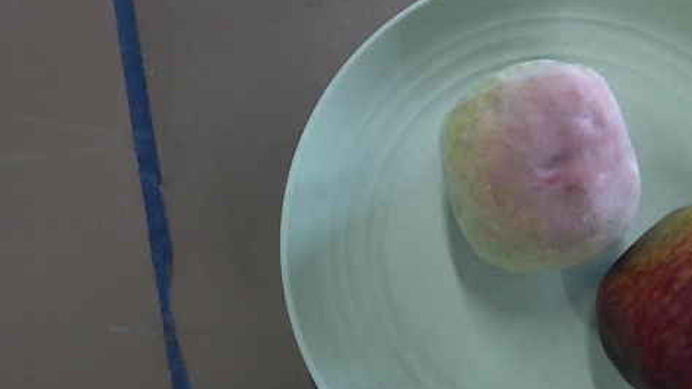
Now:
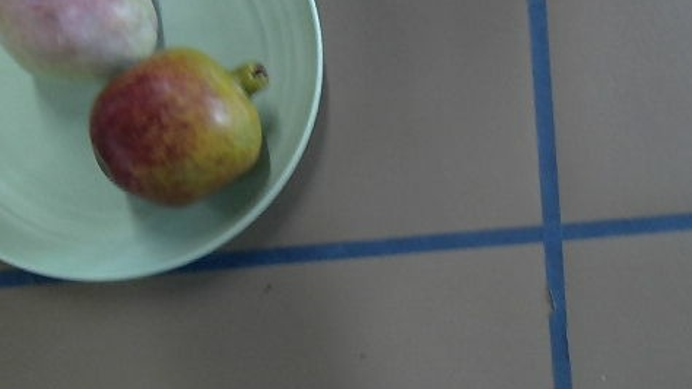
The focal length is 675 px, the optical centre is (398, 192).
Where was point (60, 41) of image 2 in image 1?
[586, 219]
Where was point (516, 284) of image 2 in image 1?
out of view
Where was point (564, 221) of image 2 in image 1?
out of view
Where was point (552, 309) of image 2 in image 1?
out of view
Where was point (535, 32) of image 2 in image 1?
out of view
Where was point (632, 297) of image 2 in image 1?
out of view
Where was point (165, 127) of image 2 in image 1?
out of view
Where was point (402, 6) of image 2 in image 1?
out of view
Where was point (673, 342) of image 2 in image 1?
out of view
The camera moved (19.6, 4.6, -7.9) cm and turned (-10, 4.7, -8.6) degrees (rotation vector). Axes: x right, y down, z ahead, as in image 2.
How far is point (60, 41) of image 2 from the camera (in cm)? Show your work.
Same point in image 1: (586, 219)
Lens distortion: small
With the camera's turn undone = (586, 219) rotated by (10, -4.7, 8.6) degrees = (531, 125)
Shift in x = 531 − 60 = 471 px
Pixels from centre = 531 − 398 = 133 px
Depth = (focal length × move right − pixels from centre × move ahead) / shift = (675 × 19.6 − 133 × (-7.9)) / 471 = (13230 − (-1050.7)) / 471 = 14280.7 / 471 = 30.3 cm
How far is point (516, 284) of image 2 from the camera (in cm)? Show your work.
Same point in image 1: out of view, so can't triangulate
Depth ≈ 37.8 cm
